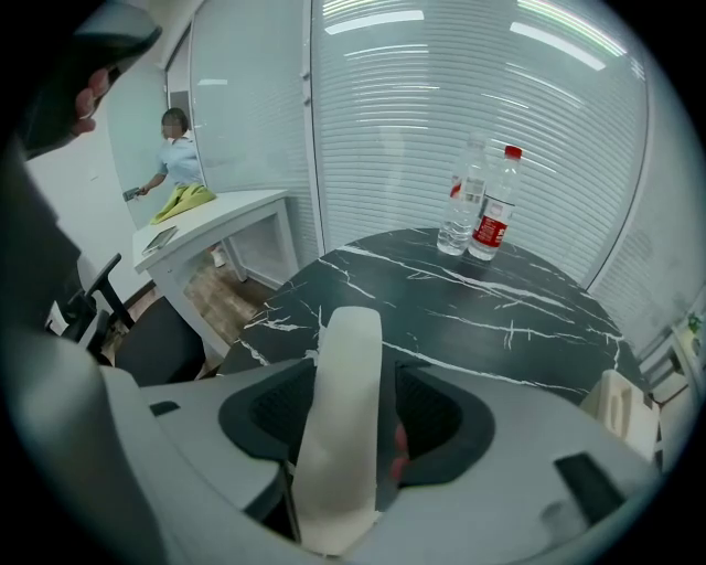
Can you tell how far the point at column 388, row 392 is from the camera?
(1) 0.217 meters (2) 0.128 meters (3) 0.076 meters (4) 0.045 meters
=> (2)
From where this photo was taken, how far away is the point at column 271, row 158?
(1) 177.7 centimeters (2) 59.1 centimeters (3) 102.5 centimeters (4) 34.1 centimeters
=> (2)
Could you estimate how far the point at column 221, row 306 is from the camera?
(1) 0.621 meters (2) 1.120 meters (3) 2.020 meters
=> (2)
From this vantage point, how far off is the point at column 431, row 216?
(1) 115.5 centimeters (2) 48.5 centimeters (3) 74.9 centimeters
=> (2)
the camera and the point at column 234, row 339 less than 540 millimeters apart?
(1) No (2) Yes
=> (1)
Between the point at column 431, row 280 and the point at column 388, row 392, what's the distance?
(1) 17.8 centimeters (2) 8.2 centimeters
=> (1)
